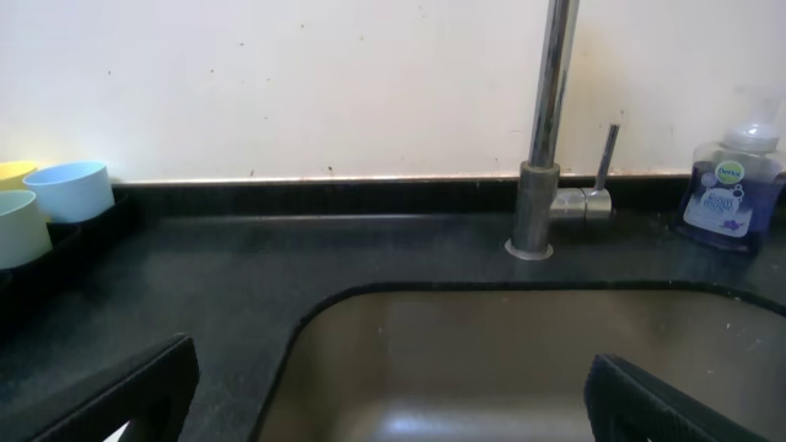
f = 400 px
<question>Swiping on a touchscreen showing this image from the soap bottle at <730, 200> straight over to the faucet, would the swipe go right or left?
A) left
B) right</question>
<answer>A) left</answer>
<question>After rotating the image 360 degrees, does the soap bottle at <730, 200> appear to the left of the faucet?
A) yes
B) no</question>
<answer>B) no</answer>
